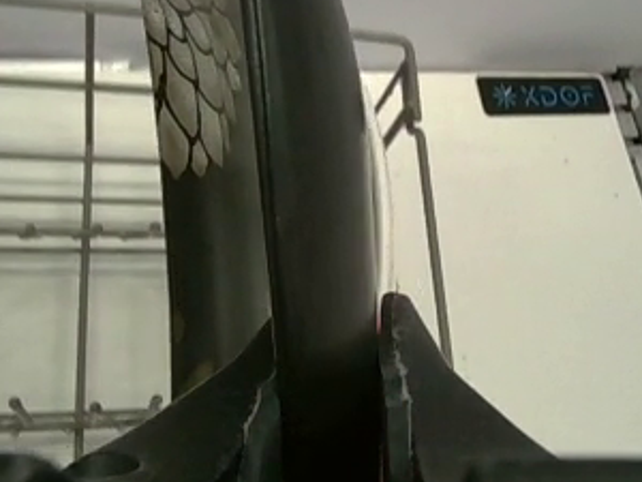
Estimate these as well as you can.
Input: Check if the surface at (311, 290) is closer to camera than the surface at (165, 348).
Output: yep
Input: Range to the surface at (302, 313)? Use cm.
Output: 10.4 cm
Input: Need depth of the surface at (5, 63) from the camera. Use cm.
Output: 53.3 cm
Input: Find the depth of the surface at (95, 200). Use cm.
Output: 51.0 cm
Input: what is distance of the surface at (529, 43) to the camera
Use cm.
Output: 60.9 cm
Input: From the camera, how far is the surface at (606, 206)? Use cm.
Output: 60.5 cm
